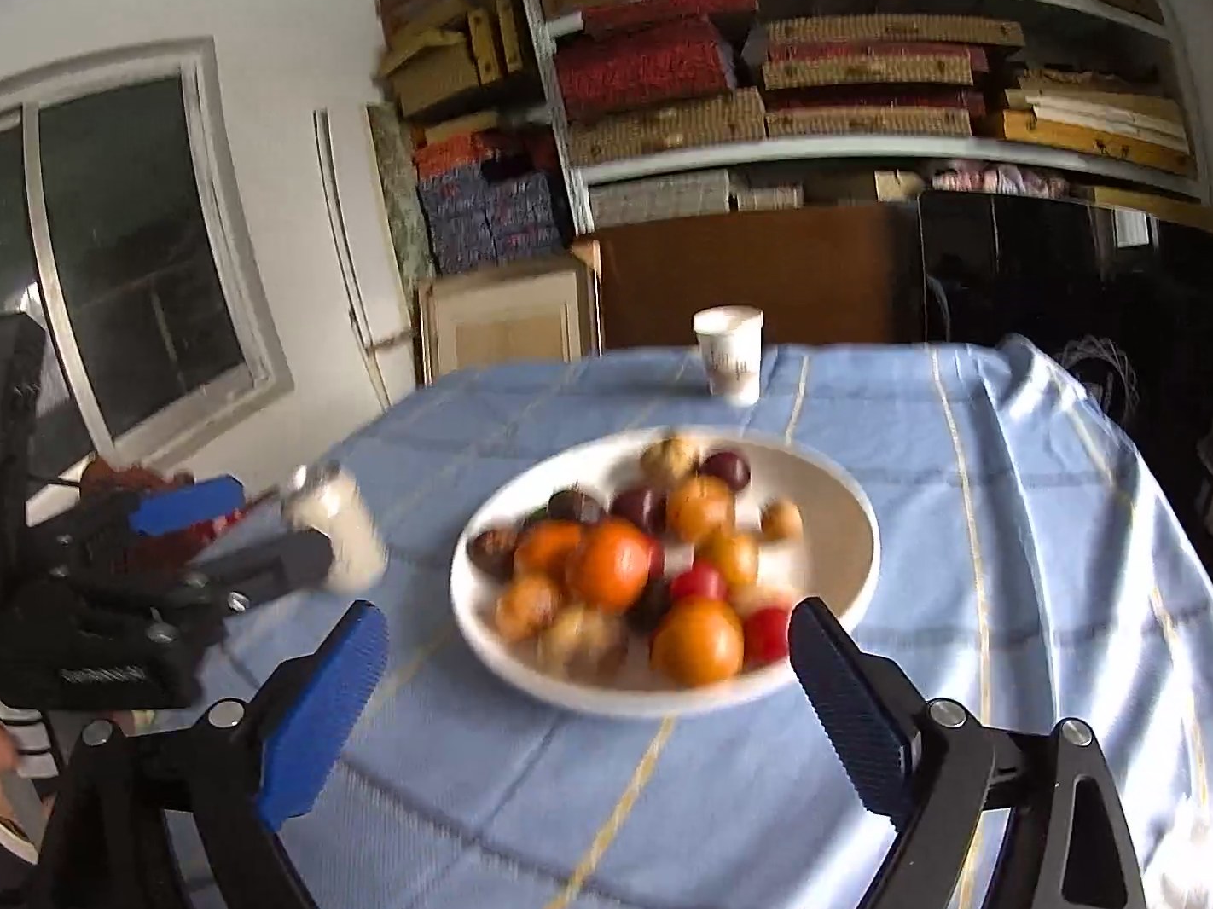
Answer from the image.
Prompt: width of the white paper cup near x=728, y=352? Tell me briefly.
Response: Approximately 65 mm.

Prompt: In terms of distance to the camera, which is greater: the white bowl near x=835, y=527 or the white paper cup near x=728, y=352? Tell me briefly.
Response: The white paper cup, by depth.

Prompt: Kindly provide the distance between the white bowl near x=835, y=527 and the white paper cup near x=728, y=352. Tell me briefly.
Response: 255 mm

